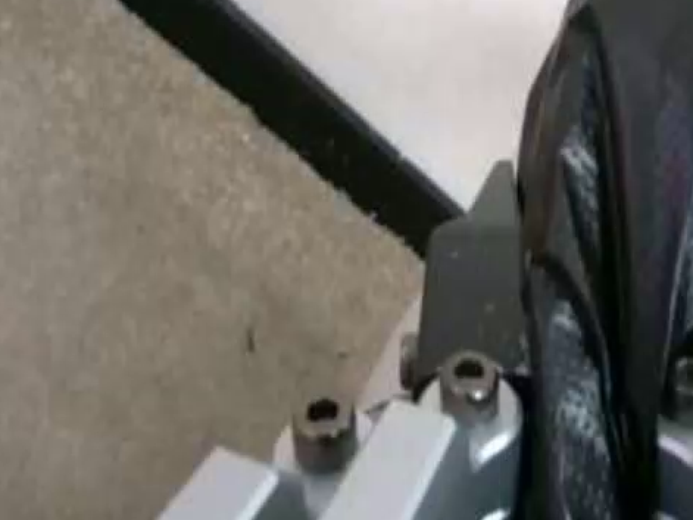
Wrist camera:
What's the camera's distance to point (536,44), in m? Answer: 0.509 meters
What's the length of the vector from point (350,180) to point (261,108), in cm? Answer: 8.2 centimeters
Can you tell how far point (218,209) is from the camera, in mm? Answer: 529 millimeters
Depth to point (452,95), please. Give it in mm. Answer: 548 millimeters
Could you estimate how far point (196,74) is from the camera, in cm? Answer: 56.3 centimeters
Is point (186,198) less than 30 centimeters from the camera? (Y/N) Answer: N
